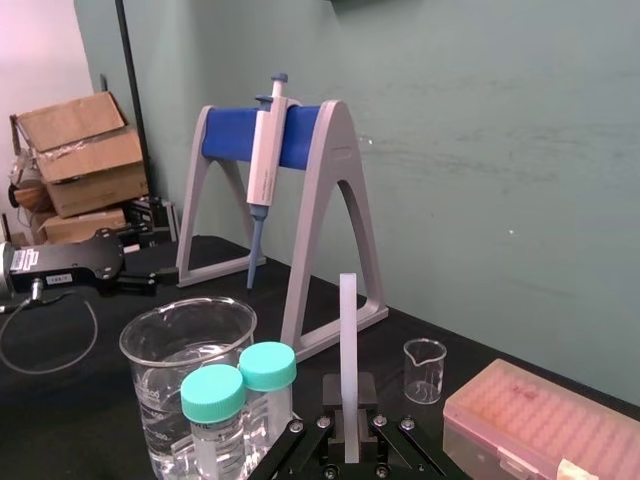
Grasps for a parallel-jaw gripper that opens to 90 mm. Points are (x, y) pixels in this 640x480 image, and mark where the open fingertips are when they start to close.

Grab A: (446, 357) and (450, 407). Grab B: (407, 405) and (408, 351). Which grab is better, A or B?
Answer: B

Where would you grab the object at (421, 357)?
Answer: [[391, 371], [455, 381]]

